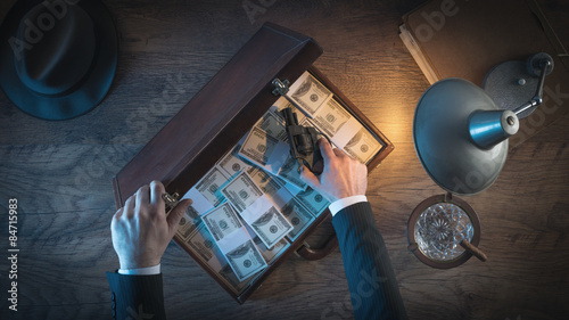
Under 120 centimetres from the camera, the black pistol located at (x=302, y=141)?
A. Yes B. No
A

